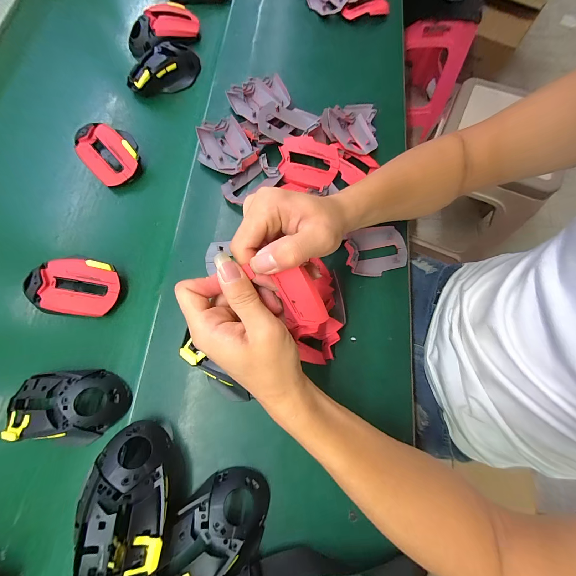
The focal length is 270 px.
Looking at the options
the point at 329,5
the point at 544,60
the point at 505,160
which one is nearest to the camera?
the point at 505,160

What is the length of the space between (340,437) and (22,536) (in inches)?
12.87

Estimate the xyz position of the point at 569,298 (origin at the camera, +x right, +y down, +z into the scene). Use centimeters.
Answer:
(26.6, 1.0, 25.5)

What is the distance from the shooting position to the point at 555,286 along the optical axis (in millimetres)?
270

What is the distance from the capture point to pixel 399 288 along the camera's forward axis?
1.092 feet

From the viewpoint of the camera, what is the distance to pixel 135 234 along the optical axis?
14.13 inches

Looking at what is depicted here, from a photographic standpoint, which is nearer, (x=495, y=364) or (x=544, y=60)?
(x=495, y=364)

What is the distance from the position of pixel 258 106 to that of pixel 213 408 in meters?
0.402

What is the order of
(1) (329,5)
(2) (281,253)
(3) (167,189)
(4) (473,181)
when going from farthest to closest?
(1) (329,5), (3) (167,189), (4) (473,181), (2) (281,253)

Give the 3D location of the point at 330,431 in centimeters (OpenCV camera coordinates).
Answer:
(3.3, 10.9, 20.6)

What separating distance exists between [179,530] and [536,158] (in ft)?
1.560

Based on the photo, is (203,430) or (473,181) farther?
(473,181)

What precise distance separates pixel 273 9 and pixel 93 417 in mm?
674

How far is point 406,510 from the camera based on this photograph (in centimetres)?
20.2

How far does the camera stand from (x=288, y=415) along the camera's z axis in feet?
0.659

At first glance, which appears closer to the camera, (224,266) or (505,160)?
(224,266)

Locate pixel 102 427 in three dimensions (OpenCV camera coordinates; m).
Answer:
(-0.194, 0.146, 0.281)

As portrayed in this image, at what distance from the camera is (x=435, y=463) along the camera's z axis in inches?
9.46

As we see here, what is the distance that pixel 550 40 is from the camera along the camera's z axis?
1294mm

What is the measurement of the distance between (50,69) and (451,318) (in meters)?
0.825

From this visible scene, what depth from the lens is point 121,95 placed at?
0.408 meters

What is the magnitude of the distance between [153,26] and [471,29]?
958 mm

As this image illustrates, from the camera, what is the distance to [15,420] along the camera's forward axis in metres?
0.271
